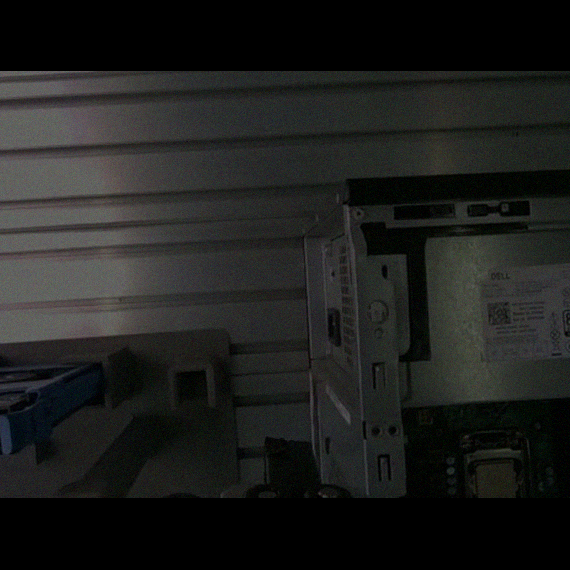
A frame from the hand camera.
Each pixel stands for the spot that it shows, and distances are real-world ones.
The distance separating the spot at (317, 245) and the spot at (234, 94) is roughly 0.134 m.
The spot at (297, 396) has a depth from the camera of 0.377 m.
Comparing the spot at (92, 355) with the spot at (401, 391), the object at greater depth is the spot at (92, 355).
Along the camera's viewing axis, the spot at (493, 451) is 0.364 m out.
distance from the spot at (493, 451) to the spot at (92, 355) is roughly 0.294 m
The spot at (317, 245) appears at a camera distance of 0.367 m.
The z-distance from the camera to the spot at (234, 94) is 0.373 m.
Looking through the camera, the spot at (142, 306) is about 0.368 m away.
